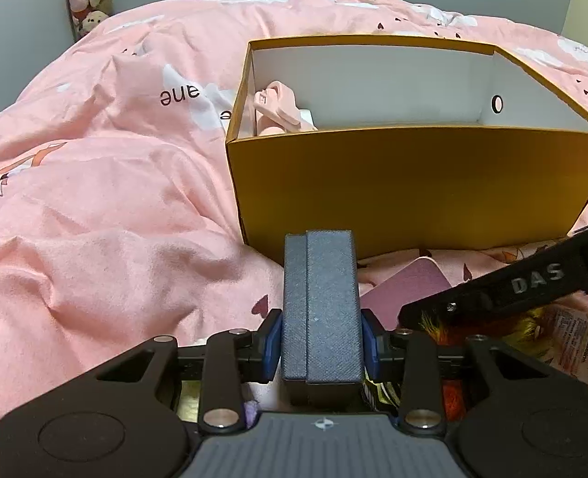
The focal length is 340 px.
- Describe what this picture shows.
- A black gripper with blue pads holds a dark blue-grey textured box in front of an open mustard-yellow box on patterned pink bedding, with a few colourful items lying nearby.
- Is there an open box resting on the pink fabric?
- Yes, there is.
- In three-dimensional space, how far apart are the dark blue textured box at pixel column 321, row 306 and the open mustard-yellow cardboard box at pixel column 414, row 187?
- Approximately 0.115 metres
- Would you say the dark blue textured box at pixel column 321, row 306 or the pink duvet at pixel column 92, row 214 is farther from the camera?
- The pink duvet
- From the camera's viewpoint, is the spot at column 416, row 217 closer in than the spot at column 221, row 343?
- No
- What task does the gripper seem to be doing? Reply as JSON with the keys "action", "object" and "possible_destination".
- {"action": "holding and perhaps placing", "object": "dark blue-grey textured box", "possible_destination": "open mustard-yellow box"}
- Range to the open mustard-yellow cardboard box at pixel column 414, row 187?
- Approximately 0.205 metres
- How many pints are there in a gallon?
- Eight pints.
